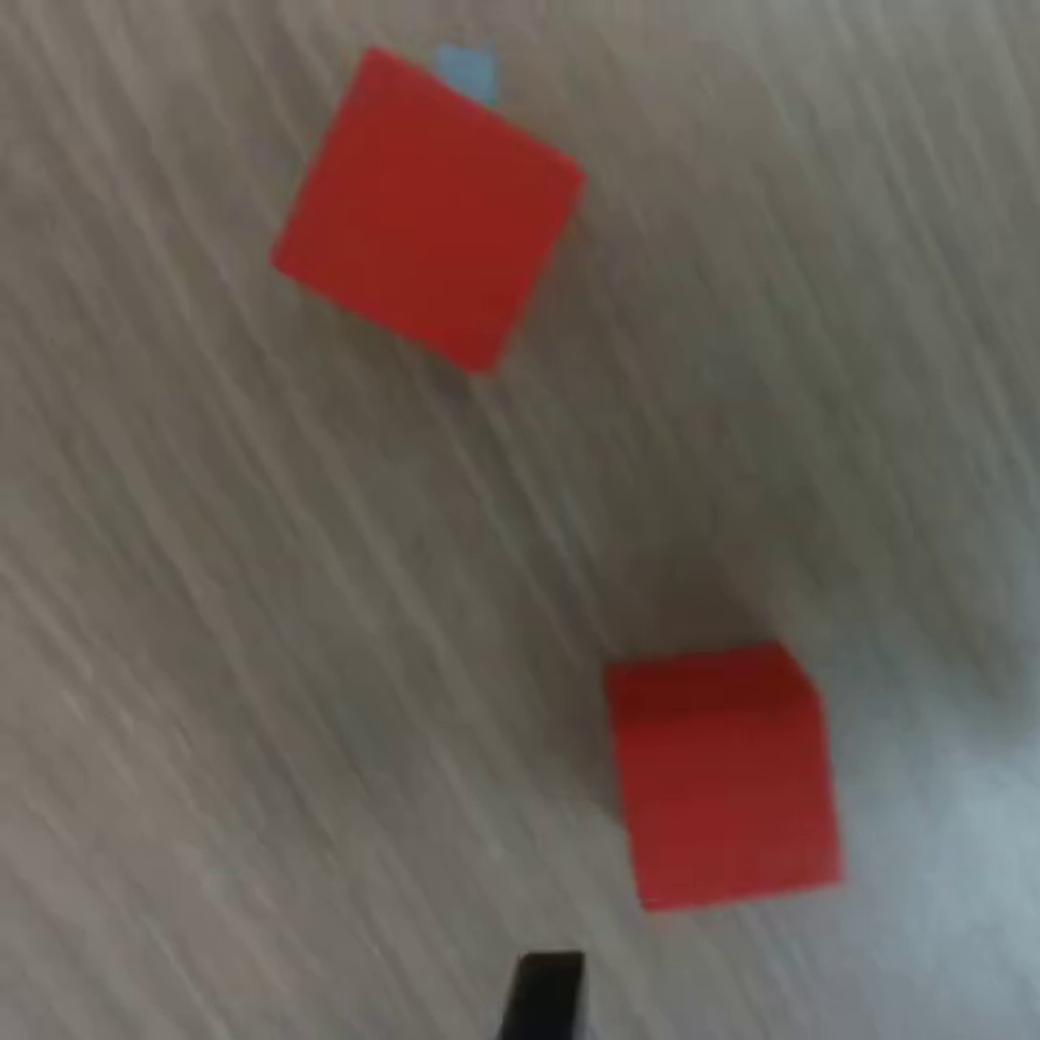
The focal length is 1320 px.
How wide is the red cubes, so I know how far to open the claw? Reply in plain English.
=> I'd estimate 25 mm.
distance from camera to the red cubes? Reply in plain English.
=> Approximately 141 mm.
